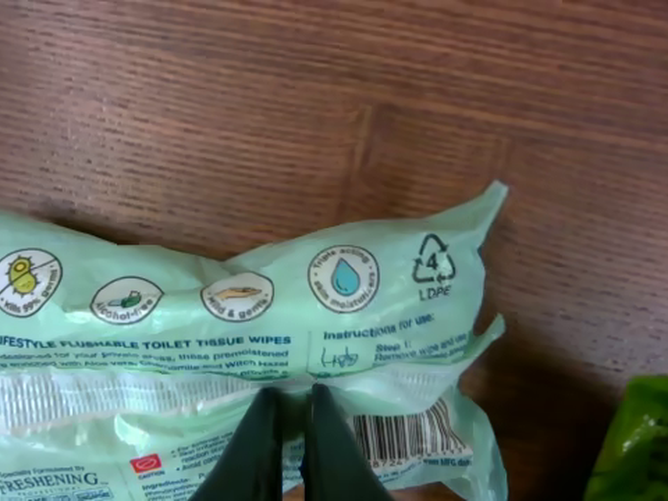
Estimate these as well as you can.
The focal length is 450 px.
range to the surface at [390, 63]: 11.9 centimetres
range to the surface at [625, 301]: 13.1 centimetres
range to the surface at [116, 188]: 11.3 centimetres
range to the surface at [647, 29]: 12.6 centimetres
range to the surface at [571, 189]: 12.7 centimetres
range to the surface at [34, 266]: 8.4 centimetres
